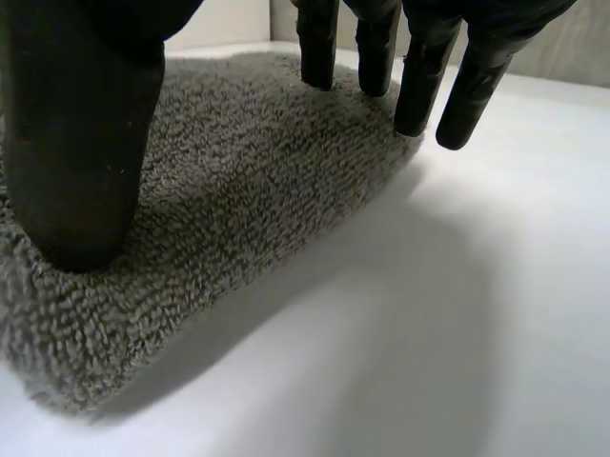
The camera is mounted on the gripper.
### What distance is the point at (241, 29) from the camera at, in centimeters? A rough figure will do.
77 centimeters

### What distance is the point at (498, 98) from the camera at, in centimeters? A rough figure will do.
44 centimeters

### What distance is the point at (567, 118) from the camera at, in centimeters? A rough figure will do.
38 centimeters

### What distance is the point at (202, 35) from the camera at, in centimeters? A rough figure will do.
71 centimeters

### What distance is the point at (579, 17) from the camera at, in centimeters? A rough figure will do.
49 centimeters

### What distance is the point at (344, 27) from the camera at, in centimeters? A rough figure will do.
73 centimeters

